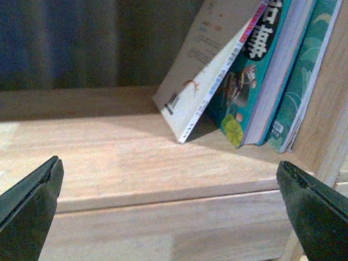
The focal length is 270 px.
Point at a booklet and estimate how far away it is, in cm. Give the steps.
Pixel: (313, 54)
Endpoints: (300, 49), (322, 57)
Size in the image = √((322 − 300)² + (57 − 49)²) = 23 px
Real size ≈ 2.4 cm
Depth = focal length × real size ÷ size in the image = 270 × 2.4 ÷ 23 = 28.2 cm
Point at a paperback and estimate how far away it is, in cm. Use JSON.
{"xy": [199, 61], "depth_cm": 37.9}
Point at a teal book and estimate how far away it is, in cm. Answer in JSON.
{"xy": [262, 47], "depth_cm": 31.2}
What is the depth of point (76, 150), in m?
0.34
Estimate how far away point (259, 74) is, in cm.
31.8
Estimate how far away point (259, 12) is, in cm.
30.3
